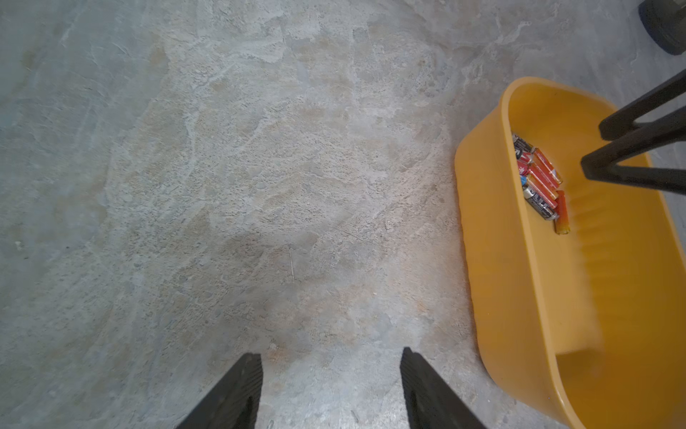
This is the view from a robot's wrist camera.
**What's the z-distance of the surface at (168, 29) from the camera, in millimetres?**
188 millimetres

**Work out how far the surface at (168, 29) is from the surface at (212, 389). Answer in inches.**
9.5 inches

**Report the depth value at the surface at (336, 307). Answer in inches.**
6.8 inches

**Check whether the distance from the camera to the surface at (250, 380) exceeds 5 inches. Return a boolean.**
false

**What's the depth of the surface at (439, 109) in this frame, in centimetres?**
24.6 centimetres

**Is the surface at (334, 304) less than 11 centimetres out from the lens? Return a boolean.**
false

